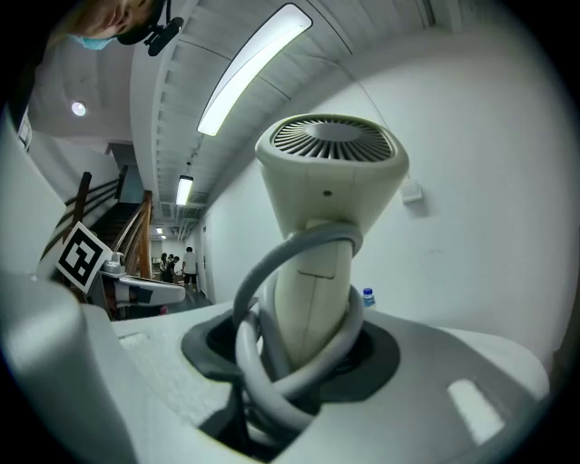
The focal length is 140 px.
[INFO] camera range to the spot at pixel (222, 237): 86 inches
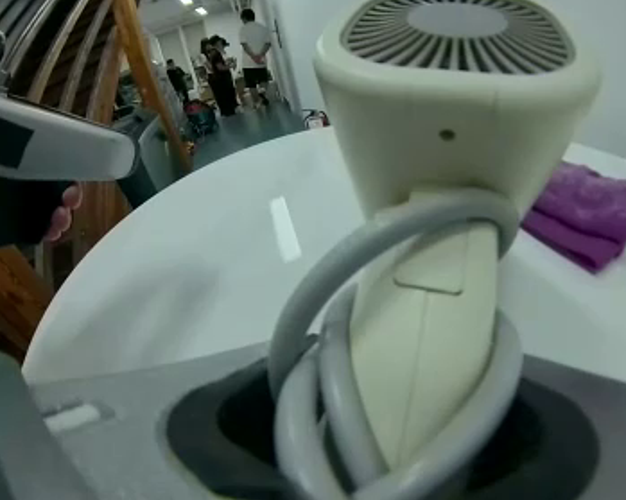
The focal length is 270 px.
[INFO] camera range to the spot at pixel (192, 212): 11 inches
